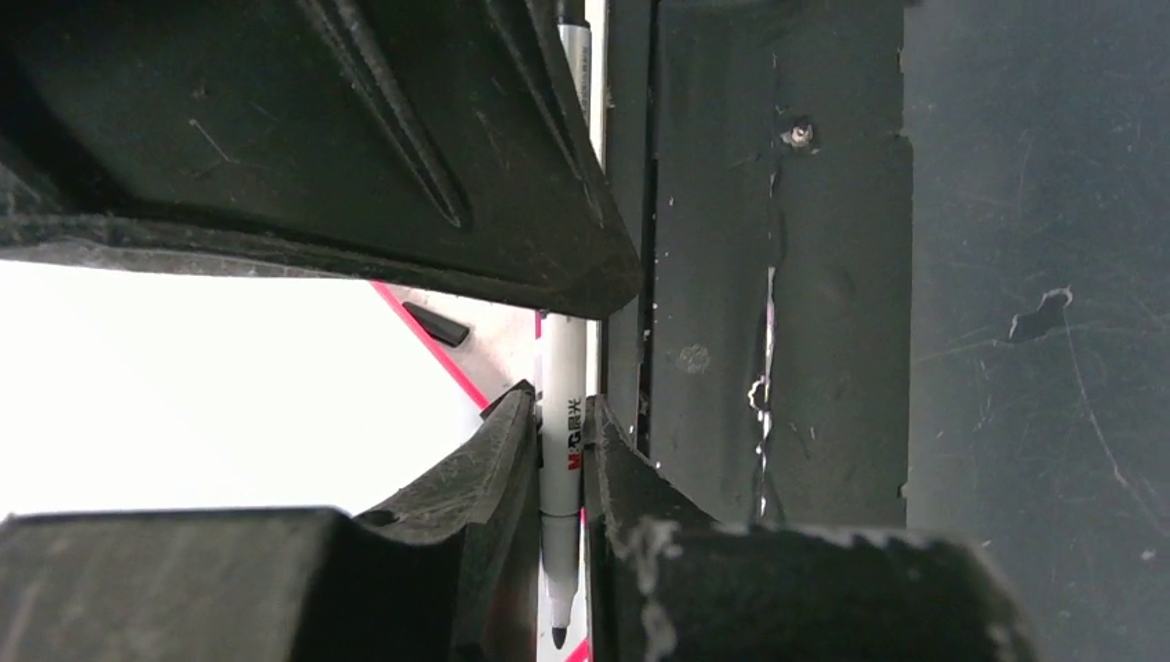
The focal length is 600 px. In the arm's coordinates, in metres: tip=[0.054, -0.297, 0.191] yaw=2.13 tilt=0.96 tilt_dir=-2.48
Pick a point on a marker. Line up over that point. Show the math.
Marker: pixel (558, 330)
Where the gripper would land: (624, 390)
Gap right in the image ~ 0.007 m, after correcting for the viewing angle (in raw pixels, the point is left of the landing spot)
Gap up in the image ~ 0.017 m
Image right, in the arm's axes = (cos(yaw), sin(yaw)) = (cos(2.13), sin(2.13)) = (-0.531, 0.848)
Image up, in the arm's axes = (-sin(yaw), cos(yaw)) = (-0.848, -0.531)
Move = gap right * image right + gap up * image up = 0.007 * (-0.531, 0.848) + 0.017 * (-0.848, -0.531) = (-0.018, -0.003) m
Goal = tip + move = (0.054, -0.297) + (-0.018, -0.003) = (0.036, -0.300) m
Length of the move = sqrt((-0.018)**2 + (-0.003)**2) = 0.018 m
Lined up before the move (within 0.02 m)? 0.018 < 0.02, so yes
